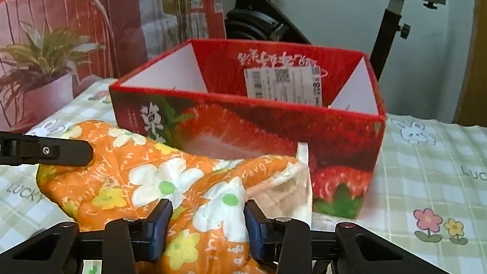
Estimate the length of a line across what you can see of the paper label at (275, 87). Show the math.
Real size ≈ 12.9 cm
Endpoints: (246, 89), (321, 85)
Size in the image = √((321 − 246)² + (89 − 85)²) = 75 px
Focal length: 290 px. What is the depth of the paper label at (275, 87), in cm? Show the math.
Depth = focal length × real size ÷ size in the image = 290 × 12.9 ÷ 75 = 49.9 cm
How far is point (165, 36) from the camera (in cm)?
89.4
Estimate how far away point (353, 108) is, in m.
0.33
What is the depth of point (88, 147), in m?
0.18
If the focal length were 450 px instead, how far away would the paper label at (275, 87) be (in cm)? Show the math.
Depth = focal length × real size ÷ size in the image = 450 × 12.9 ÷ 75 = 77.4 cm
